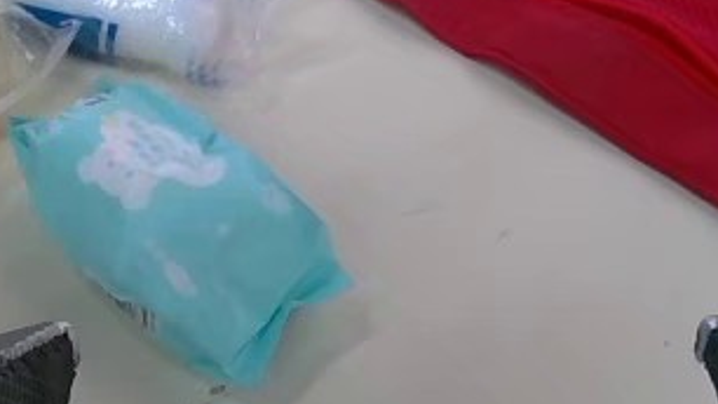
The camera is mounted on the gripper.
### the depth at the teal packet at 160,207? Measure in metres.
That's 0.208 metres.

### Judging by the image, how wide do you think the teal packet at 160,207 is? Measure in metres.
Something like 0.049 metres.

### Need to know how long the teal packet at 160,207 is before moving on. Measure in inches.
That's around 3.0 inches.

